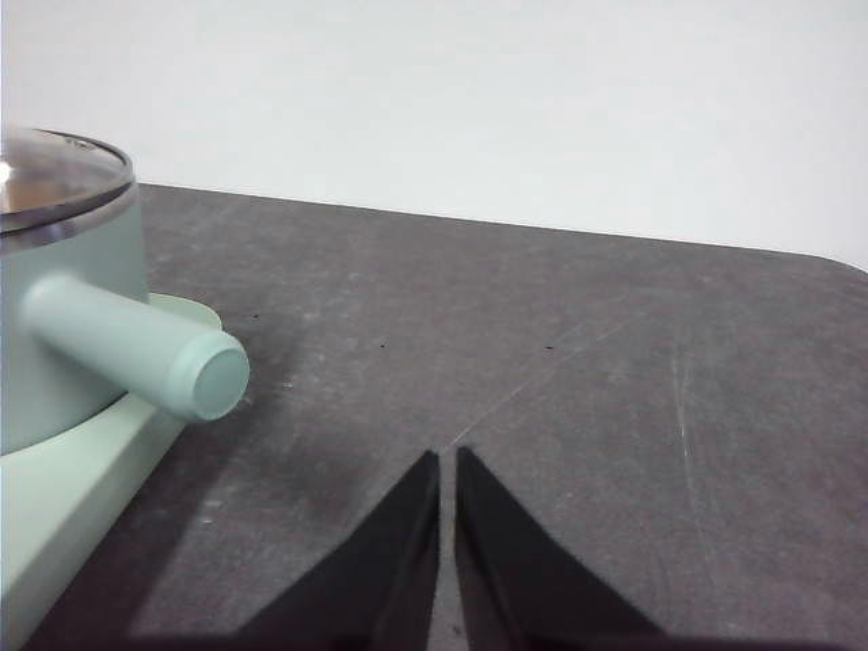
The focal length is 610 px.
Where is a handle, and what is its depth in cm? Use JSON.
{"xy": [187, 366], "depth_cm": 19.1}
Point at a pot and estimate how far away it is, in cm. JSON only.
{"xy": [86, 342], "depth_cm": 21.2}
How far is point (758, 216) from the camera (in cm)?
71.0
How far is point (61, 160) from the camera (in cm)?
29.6
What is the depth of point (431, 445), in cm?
35.4
